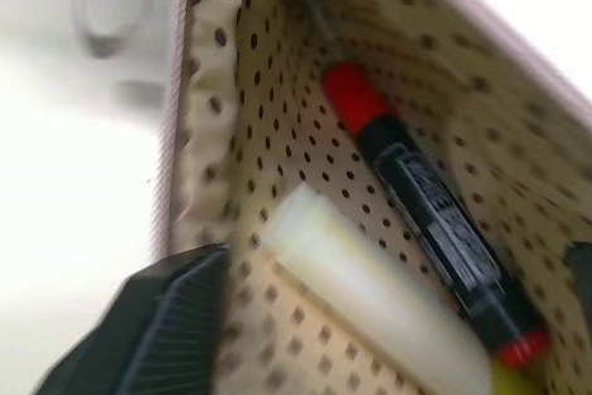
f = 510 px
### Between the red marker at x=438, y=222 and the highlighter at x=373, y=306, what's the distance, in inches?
They're about 1.2 inches apart.

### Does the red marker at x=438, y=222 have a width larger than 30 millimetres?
No.

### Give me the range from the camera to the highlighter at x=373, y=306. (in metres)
0.130 metres from the camera.

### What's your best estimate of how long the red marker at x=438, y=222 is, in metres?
Estimated 0.099 metres.

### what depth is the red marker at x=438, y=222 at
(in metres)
Its depth is about 0.139 metres.

